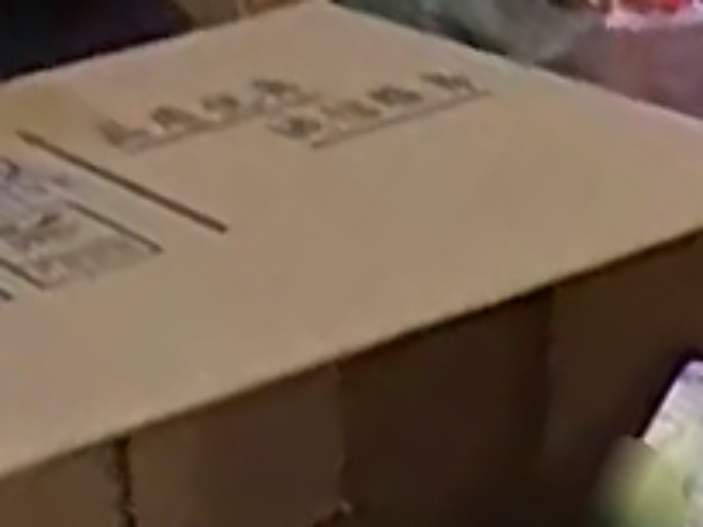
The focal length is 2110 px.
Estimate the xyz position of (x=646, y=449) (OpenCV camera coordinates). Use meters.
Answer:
(0.103, 0.065, 0.737)

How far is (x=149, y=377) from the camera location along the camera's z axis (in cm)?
54.1

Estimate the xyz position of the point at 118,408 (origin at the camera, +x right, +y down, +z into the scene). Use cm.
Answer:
(-5.9, 3.7, 53.3)

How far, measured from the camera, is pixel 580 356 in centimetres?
77.0

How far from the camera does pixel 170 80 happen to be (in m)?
0.77

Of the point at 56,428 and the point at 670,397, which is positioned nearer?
the point at 56,428

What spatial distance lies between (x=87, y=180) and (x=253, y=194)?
6.5 centimetres

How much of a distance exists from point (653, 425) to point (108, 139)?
0.694 ft

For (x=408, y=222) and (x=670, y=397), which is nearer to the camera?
(x=408, y=222)

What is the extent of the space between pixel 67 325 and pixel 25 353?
0.02 meters

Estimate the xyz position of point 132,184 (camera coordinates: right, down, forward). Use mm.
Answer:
(-70, -25, 679)

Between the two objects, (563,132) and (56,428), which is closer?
(56,428)

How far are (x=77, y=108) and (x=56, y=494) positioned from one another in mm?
187

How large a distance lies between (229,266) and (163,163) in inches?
3.95

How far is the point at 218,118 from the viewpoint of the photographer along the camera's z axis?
73.9cm

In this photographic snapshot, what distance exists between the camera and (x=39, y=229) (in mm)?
647

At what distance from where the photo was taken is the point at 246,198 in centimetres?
65.7

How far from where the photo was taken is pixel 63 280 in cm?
60.6

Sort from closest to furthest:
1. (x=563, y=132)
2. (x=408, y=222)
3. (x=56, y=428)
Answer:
(x=56, y=428) → (x=408, y=222) → (x=563, y=132)

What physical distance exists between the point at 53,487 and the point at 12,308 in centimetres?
27.6

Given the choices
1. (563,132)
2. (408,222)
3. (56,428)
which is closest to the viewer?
(56,428)

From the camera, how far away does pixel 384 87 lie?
2.499 ft

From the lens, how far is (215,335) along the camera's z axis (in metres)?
0.56
